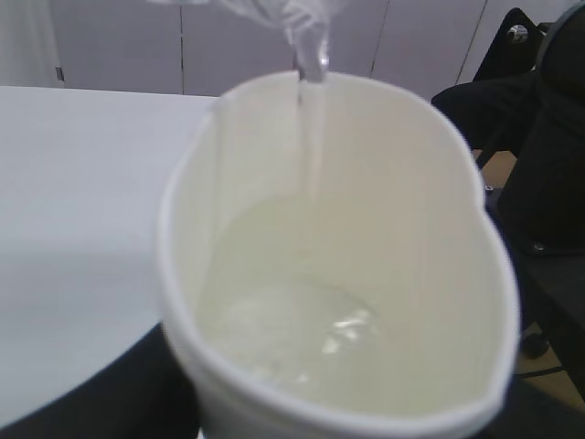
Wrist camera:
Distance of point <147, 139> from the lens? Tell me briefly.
Somewhere near 44.5 cm.
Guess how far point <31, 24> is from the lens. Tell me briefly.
About 120.7 cm.
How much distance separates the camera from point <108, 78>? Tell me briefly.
About 148.5 cm from the camera.
